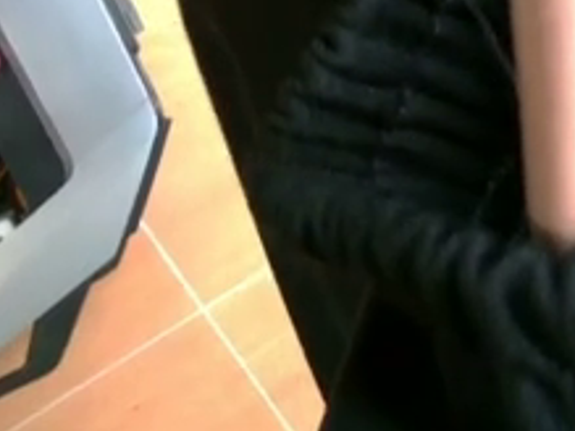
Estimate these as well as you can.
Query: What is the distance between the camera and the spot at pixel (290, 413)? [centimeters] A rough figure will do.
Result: 122 centimeters
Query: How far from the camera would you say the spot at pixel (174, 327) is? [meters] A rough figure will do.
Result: 1.17 meters
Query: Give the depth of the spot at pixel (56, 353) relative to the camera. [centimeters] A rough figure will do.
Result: 93 centimeters
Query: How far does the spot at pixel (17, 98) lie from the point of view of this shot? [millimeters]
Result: 846 millimeters
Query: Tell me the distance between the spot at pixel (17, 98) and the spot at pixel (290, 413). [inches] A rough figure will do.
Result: 23 inches
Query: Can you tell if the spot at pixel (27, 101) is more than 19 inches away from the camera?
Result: yes
